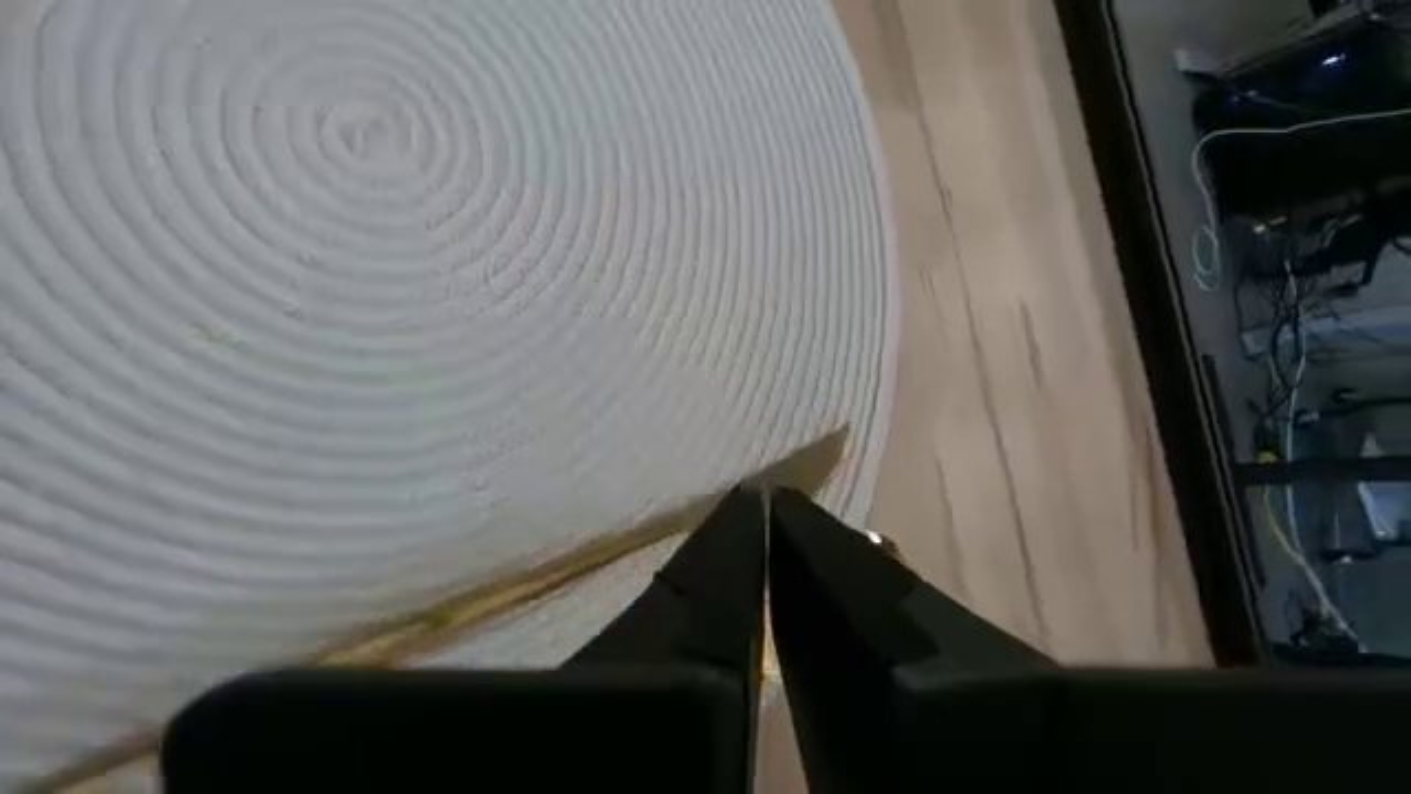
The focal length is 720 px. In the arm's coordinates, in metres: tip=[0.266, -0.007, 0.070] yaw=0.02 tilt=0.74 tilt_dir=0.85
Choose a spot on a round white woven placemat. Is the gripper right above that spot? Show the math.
Round white woven placemat: at (375, 265)
Spot straight below the gripper: (565, 519)
Error right in the image ~ -0.049 m
Error up in the image ~ 0.058 m
Image right, in the arm's axes = (cos(yaw), sin(yaw)) = (cos(0.02), sin(0.02)) = (1.000, 0.020)
Image up, in the arm's axes = (-sin(yaw), cos(yaw)) = (-0.020, 1.000)
Move = error right * image right + error up * image up = -0.049 * (1.000, 0.020) + 0.058 * (-0.020, 1.000) = (-0.050, 0.057) m
Goal = tip + move = (0.266, -0.007) + (-0.050, 0.057) = (0.216, 0.050) m
Length of the move = sqrt((-0.050)**2 + 0.057**2) = 0.076 m
Lined up (within 0.02 m)? 0.076 >= 0.02, so no
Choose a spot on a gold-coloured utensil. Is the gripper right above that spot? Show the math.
Gold-coloured utensil: at (512, 592)
Spot straight below the gripper: (565, 519)
Error right in the image ~ -0.012 m
Error up in the image ~ -0.018 m
Image right, in the arm's axes = (cos(yaw), sin(yaw)) = (cos(0.02), sin(0.02)) = (1.000, 0.020)
Image up, in the arm's axes = (-sin(yaw), cos(yaw)) = (-0.020, 1.000)
Move = error right * image right + error up * image up = -0.012 * (1.000, 0.020) + (-0.018) * (-0.020, 1.000) = (-0.012, -0.018) m
Goal = tip + move = (0.266, -0.007) + (-0.012, -0.018) = (0.254, -0.025) m
Length of the move = sqrt((-0.012)**2 + (-0.018)**2) = 0.022 m
Lined up (within 0.02 m)? 0.022 >= 0.02, so no
